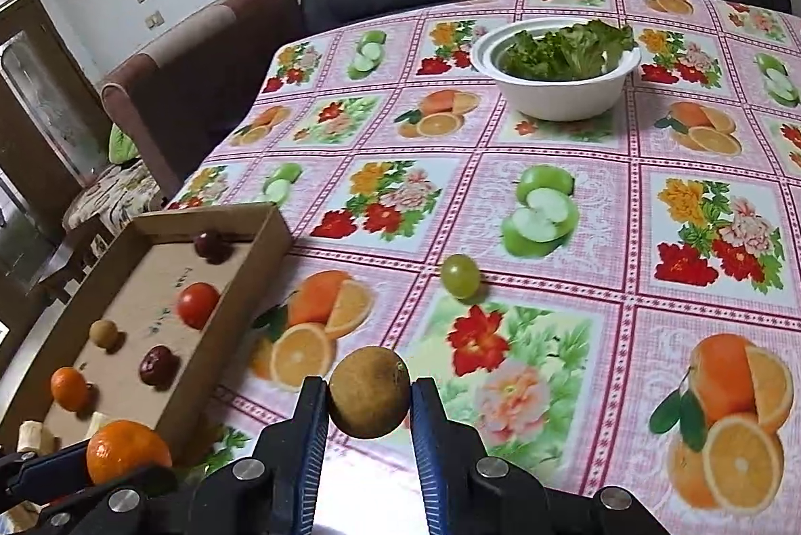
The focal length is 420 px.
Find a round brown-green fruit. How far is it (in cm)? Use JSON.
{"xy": [369, 392], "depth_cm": 11.3}
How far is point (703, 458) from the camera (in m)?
0.123
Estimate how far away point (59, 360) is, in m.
0.311
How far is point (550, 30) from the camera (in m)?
0.319
